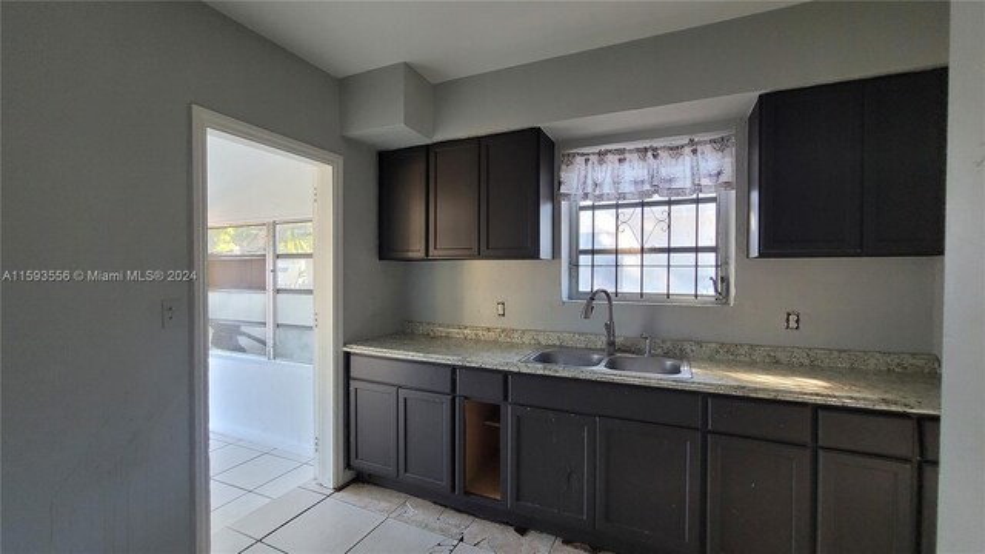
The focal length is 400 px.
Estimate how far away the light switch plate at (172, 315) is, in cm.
172.9
